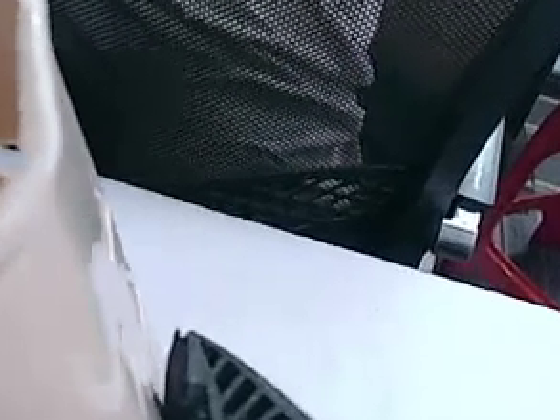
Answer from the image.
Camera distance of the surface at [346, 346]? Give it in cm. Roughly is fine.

Around 38 cm

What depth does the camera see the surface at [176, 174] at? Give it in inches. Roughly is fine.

Around 26 in

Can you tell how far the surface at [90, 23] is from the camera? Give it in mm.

Around 588 mm

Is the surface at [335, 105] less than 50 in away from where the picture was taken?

Yep

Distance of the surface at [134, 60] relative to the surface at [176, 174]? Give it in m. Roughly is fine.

Around 0.10 m

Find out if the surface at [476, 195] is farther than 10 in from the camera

Yep

